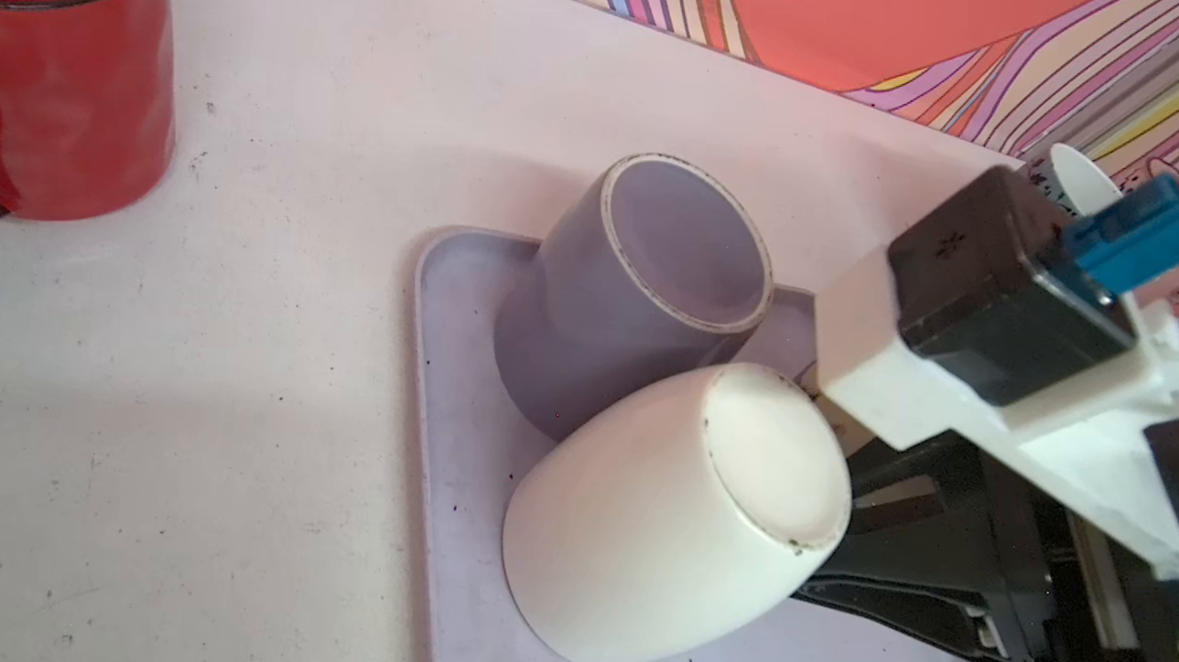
Operator: What's the length of the vector from the white mug near (660, 525) to the purple mug near (642, 296)? Give it in cm. Number only.
Robot: 6.9
Operator: depth from camera for the purple mug near (642, 296)
Give it in cm. Number only.
Robot: 20.0
Operator: How far does the white mug near (660, 525) extend at its longest? Give it in cm. Number only.
Robot: 11.9
Operator: How far does the white mug near (660, 525) lie from the point of view of this shot? Give it in cm. Number only.
Robot: 17.4
